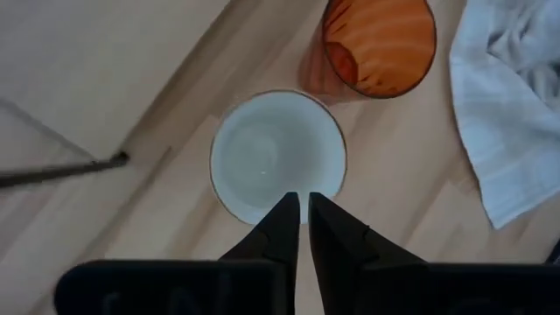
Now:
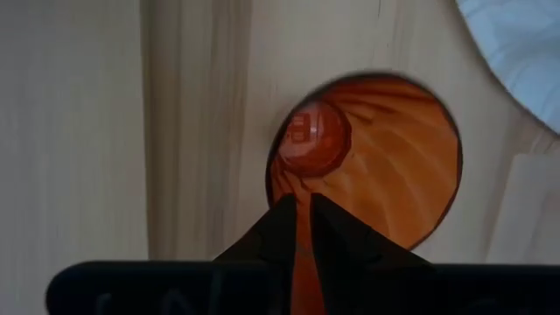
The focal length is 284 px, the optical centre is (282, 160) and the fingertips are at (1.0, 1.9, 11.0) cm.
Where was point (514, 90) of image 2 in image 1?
[462, 131]
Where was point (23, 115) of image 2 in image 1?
out of view
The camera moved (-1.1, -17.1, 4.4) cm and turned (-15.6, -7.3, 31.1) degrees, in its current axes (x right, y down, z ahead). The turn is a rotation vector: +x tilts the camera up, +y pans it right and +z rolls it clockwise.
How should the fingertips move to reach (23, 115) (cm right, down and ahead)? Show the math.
In image 1: out of view, so can't triangulate
Estimated depth ≈ 15.3 cm
Right of the camera ≈ -14.1 cm
Down from the camera ≈ -2.5 cm
Offset = (right, down, depth) − fingertips = (-14.1, -2.5, 15.3) − (1.0, 1.9, 11.0) = (-15.1, -4.4, 4.3) cm
Between the fingers? no
